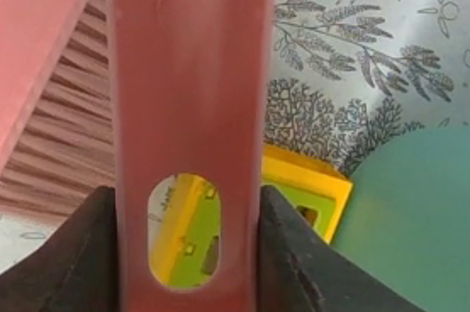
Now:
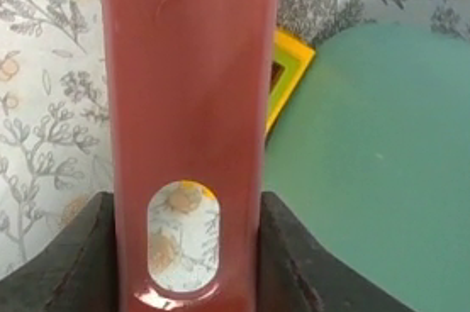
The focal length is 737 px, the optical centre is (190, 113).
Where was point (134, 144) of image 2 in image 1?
moved
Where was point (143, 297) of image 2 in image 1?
moved
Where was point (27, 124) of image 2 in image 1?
out of view
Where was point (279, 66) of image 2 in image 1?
[310, 211]
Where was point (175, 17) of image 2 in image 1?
moved
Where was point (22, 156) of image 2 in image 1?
out of view
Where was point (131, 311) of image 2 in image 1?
on the gripper
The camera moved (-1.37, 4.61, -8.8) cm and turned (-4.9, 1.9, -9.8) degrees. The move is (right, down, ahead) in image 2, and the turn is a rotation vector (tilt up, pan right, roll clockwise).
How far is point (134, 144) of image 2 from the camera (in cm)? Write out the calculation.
Match in image 1: it moved, so can't triangulate
Estimated depth ≈ 11.7 cm
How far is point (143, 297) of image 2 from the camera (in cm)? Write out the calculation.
Match in image 1: it moved, so can't triangulate
Estimated depth ≈ 12.9 cm
